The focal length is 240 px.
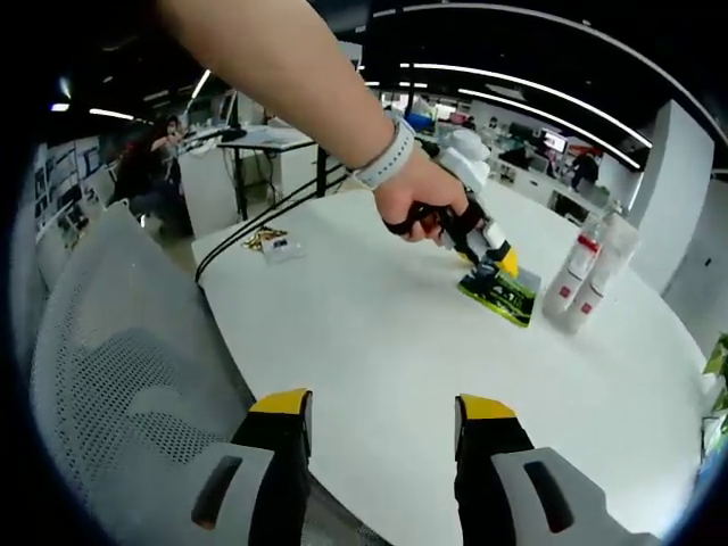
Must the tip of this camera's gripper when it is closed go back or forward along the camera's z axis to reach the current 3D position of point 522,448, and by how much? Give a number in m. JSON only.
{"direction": "back", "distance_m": 0.071}

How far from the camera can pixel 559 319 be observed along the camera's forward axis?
0.929ft

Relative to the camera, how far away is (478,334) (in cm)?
26.4

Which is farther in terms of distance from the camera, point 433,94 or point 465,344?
point 433,94

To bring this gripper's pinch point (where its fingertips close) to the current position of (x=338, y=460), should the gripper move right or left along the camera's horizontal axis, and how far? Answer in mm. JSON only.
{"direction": "left", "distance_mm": 43}

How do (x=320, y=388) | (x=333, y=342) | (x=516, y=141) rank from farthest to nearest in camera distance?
(x=516, y=141) → (x=333, y=342) → (x=320, y=388)

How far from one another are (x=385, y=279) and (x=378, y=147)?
178 mm

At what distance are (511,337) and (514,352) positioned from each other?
2.3 centimetres

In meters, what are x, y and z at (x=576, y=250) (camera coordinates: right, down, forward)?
(0.276, -0.048, 0.253)

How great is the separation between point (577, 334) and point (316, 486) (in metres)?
0.393

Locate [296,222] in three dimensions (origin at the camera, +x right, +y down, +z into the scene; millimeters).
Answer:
(-152, -114, 412)

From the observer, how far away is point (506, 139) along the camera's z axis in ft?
13.147

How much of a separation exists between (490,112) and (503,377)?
5.893 metres

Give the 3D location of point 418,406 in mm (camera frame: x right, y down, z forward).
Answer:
(34, 108, 192)

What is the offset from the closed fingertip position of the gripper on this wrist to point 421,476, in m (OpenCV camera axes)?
(0.021, 0.095, 0.015)

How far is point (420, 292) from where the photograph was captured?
0.308 meters

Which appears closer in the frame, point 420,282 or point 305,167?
point 420,282

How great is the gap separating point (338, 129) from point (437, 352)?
228 millimetres

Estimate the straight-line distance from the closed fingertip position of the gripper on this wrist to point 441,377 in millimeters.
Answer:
108

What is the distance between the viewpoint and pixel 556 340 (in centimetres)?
26.6

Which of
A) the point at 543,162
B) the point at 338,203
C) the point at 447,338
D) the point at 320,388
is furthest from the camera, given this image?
the point at 543,162

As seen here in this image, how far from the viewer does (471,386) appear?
21.1 cm

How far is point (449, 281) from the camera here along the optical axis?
0.334 metres

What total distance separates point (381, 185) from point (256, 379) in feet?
0.690

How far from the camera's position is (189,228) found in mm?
1538

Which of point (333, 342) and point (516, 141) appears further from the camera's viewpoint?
point (516, 141)

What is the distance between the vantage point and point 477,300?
309 millimetres
